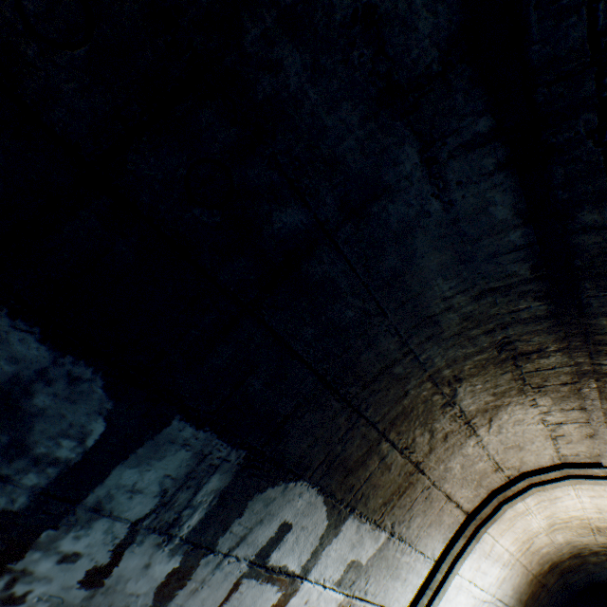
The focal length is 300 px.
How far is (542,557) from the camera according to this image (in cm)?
268

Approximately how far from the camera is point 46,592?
0.80m

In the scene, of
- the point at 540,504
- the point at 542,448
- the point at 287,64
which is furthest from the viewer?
the point at 540,504

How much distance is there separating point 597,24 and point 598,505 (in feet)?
9.41

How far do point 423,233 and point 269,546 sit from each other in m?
1.25

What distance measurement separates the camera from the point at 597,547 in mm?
2744

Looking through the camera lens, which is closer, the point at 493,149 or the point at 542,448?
the point at 493,149

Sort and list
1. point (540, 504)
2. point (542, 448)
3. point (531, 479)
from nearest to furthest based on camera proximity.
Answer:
point (542, 448) < point (531, 479) < point (540, 504)

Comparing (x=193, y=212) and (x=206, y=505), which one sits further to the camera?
(x=206, y=505)

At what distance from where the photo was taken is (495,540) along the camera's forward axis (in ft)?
7.11

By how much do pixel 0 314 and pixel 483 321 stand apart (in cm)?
139

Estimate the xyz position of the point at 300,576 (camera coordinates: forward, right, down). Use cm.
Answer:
(127, -1, 114)

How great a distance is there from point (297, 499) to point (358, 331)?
699 mm

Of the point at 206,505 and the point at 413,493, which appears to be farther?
the point at 413,493

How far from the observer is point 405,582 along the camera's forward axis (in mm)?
1699

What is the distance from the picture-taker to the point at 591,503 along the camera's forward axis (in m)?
2.09

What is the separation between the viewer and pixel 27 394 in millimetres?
696

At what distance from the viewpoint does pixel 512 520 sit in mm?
2154

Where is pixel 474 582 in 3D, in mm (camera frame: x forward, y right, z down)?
(2178, 1228, 2004)

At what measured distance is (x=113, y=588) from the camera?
2.90 ft

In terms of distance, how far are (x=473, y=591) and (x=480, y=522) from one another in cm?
81

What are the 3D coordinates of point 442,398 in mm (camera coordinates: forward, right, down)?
(1354, 620, 425)

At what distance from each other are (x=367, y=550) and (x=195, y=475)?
3.46ft
